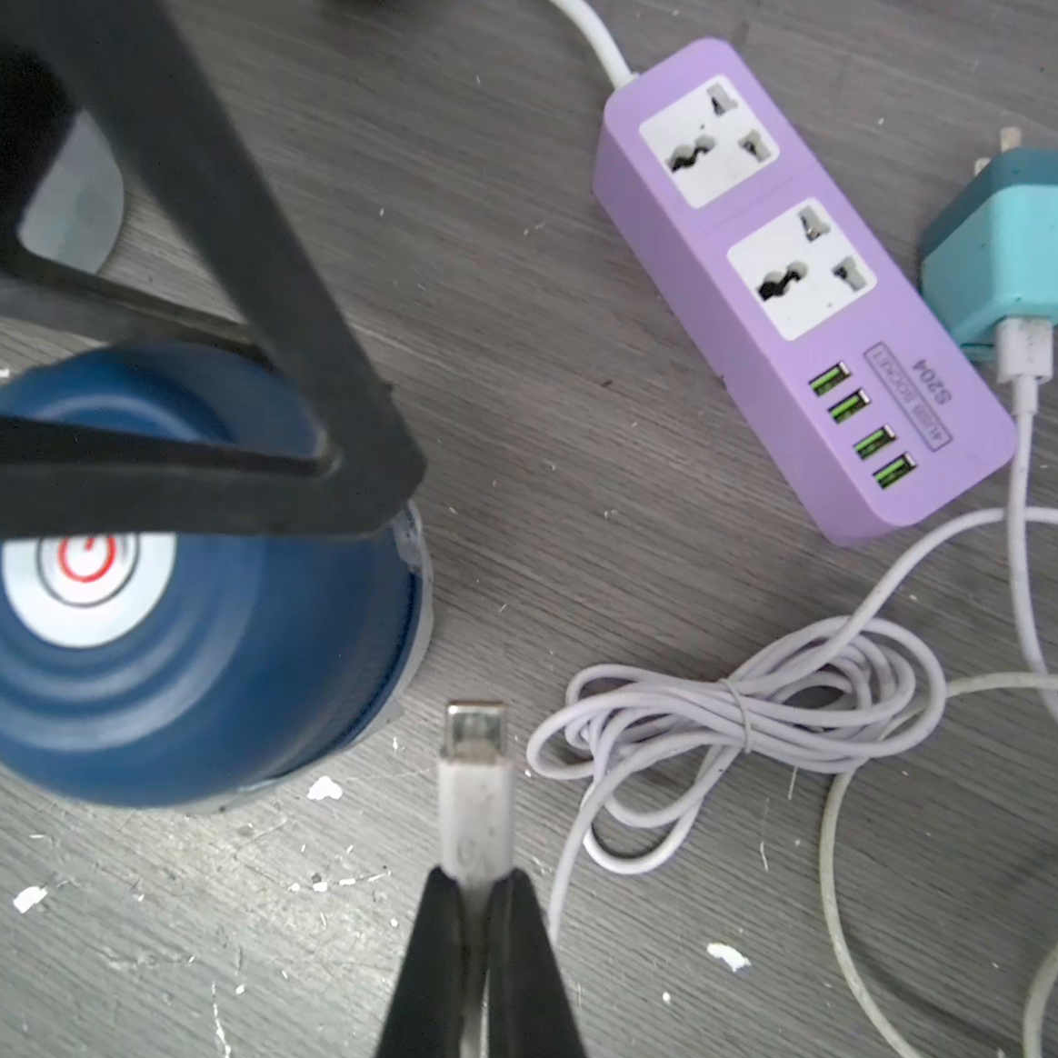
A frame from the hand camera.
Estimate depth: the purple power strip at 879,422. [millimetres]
roughly 175 millimetres
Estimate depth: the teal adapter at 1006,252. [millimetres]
roughly 169 millimetres
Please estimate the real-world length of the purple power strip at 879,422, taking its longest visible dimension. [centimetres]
roughly 15.5 centimetres
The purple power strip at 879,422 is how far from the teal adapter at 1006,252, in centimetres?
roughly 5.4 centimetres
